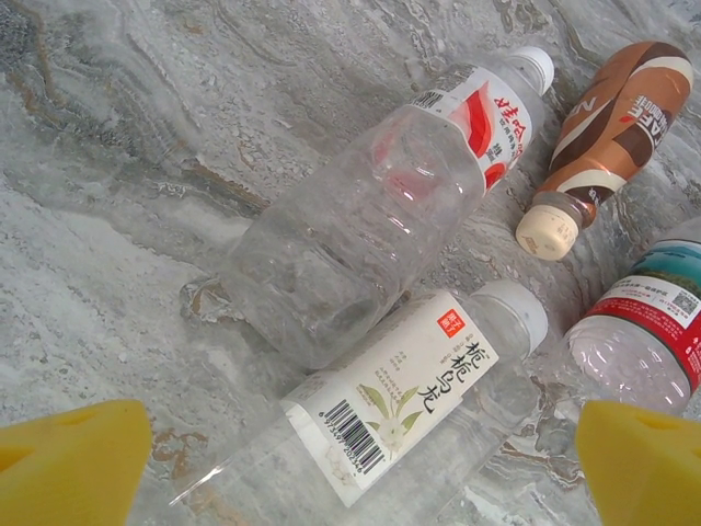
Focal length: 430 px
Input: depth of the point at <474, 184>
Output: Approximately 7.4 in.
Input: How far is the point at <510, 161> from where the picture was taken?
Output: Approximately 8.1 in.
Input: Tell me how far into the scene the point at <283, 162> sits, measured from the camera.
Output: Approximately 8.8 in.
Input: Measure the point at <474, 184> to the point at <333, 416>, straight line.
Output: Approximately 4.5 in.
Input: Which is closest to the camera between the point at <349, 275> and the point at <394, 321>?
Output: The point at <349, 275>.
Input: Is it more than 6 in from the camera to the point at <581, 113>?
Output: Yes.
Input: What distance separates the point at <333, 416> from the camera?
Output: Approximately 6.0 in.
Input: How far would I have to move to get from the point at <283, 162> to the point at <349, 275> in a straight line?
Output: Approximately 3.8 in.
